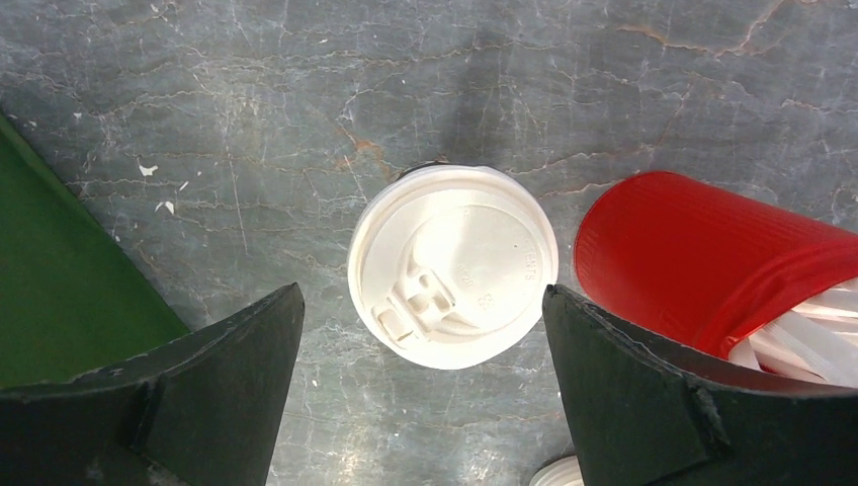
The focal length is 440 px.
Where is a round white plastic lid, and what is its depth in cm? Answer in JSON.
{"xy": [454, 247], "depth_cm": 17.5}
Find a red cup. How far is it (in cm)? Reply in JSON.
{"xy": [701, 260], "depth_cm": 19.5}
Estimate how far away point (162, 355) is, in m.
0.087
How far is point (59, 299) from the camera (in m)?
0.229
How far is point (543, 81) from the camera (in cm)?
26.5
